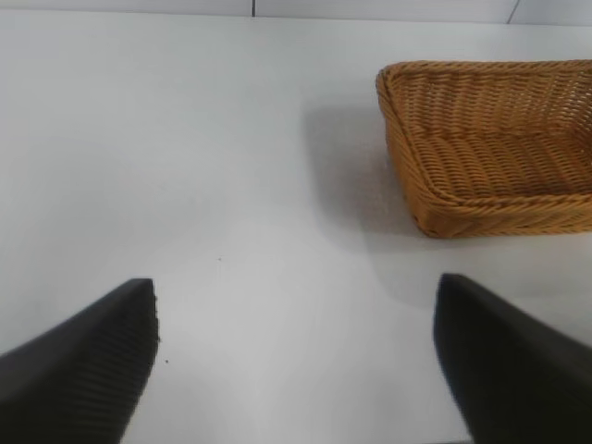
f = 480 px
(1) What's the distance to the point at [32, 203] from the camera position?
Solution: 43.0 cm
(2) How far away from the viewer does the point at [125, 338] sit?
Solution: 10.3 cm
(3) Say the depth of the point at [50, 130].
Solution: 48.8 cm
